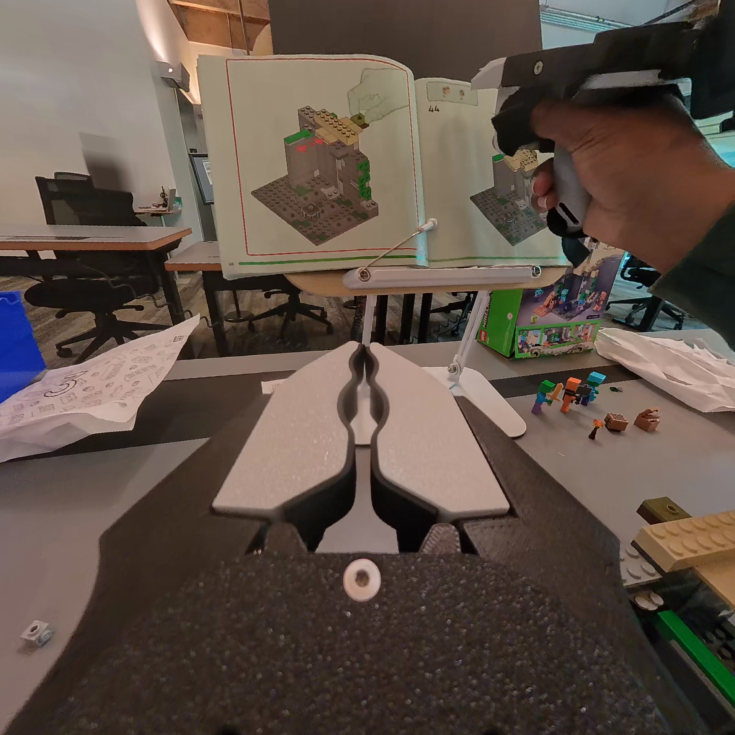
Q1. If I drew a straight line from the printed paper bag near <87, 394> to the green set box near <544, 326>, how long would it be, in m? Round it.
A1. 0.62 m

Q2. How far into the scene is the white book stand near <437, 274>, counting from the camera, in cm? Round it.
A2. 29 cm

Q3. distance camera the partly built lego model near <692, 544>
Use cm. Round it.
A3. 14 cm

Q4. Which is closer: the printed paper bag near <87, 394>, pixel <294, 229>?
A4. pixel <294, 229>

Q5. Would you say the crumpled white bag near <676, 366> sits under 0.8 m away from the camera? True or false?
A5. true

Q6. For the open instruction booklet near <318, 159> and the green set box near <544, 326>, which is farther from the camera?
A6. the green set box

